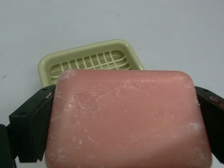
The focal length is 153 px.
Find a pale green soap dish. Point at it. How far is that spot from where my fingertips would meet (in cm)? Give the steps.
Where the fingertips would meet: pixel (120, 94), depth: about 11.4 cm
Pale green soap dish: pixel (90, 61), depth: about 20.5 cm
Forward = object depth - fingertip depth = 20.5 - 11.4 = 9.1 cm
Right of the fingertips: about -3.3 cm
Down from the fingertips: about -3.8 cm
Straight-line distance = sqrt(forward^2 + right^2 + down^2) = sqrt(9.1^2 + (-3.3)^2 + (-3.8)^2) = 10.4 cm
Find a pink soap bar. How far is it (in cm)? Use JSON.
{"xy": [128, 119], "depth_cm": 6.5}
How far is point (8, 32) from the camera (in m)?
0.230
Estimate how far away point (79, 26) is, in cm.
25.5
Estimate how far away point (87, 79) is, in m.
0.071
